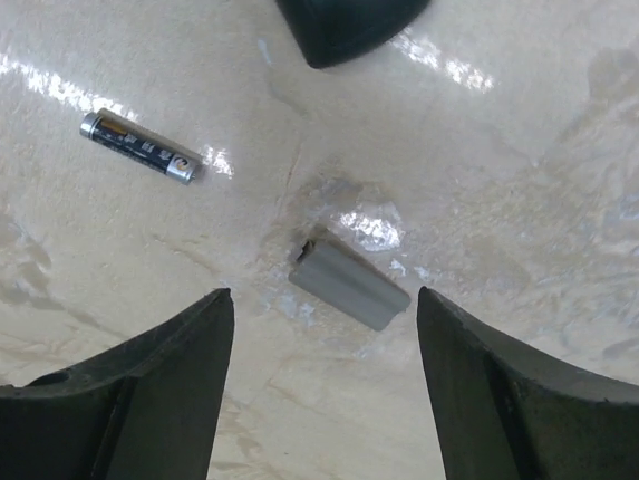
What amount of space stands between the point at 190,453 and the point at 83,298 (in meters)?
0.13

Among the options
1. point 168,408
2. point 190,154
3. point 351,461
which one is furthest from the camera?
point 351,461

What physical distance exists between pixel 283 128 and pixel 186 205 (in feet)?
0.17

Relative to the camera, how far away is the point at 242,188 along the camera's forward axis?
7.05 inches

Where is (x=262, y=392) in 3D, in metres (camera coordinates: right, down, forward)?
(-0.029, 0.079, 0.228)

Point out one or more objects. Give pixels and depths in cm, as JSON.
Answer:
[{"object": "table", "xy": [543, 170], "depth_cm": 17.7}, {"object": "battery", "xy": [139, 145], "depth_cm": 16.3}]

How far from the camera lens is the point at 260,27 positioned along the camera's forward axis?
153mm

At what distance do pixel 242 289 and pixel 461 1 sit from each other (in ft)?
0.47

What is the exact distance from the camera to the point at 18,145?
171mm

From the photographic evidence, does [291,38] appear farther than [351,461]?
No

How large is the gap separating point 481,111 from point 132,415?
0.504 feet

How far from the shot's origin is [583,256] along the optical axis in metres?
0.19

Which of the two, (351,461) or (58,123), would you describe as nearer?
(58,123)

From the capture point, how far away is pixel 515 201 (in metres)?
0.18

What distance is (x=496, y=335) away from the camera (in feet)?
0.32

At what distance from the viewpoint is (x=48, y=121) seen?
167 mm

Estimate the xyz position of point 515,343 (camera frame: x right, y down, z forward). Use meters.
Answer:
(0.043, 0.022, 0.094)

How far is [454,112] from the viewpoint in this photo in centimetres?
16.6
